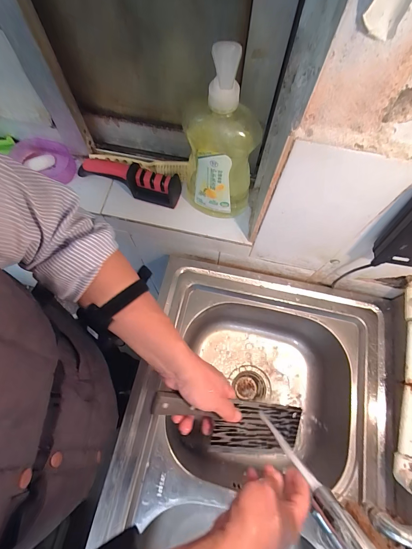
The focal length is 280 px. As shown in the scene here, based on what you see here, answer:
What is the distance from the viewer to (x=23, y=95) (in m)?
0.464

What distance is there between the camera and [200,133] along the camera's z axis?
370 millimetres

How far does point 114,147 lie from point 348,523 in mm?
665

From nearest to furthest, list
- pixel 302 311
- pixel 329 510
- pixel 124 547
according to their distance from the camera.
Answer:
pixel 329 510
pixel 124 547
pixel 302 311

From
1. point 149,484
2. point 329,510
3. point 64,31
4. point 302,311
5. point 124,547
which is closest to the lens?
point 329,510

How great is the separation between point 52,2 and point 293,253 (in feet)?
1.655

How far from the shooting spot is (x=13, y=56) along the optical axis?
40.6cm

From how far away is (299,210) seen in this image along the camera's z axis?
39.9 centimetres

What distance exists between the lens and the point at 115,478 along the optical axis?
0.480 metres

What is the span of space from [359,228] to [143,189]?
1.219 feet

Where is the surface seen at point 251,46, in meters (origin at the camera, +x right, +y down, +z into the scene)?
(0.055, -0.276, 0.335)

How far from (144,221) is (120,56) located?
9.98 inches

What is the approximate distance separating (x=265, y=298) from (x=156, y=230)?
27.1 centimetres

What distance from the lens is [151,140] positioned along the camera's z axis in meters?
0.537

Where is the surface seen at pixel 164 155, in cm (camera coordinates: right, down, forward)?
(-8.5, -24.4, 56.4)

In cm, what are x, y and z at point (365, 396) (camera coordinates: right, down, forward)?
(31.0, 23.7, 53.8)

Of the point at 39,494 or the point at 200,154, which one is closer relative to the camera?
the point at 39,494

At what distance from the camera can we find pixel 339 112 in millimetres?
267

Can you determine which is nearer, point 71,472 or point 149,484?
point 71,472

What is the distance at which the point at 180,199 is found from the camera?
1.786 ft

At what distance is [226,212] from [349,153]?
0.243 meters

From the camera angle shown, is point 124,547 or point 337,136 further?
point 124,547

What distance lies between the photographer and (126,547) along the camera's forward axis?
12.16 inches
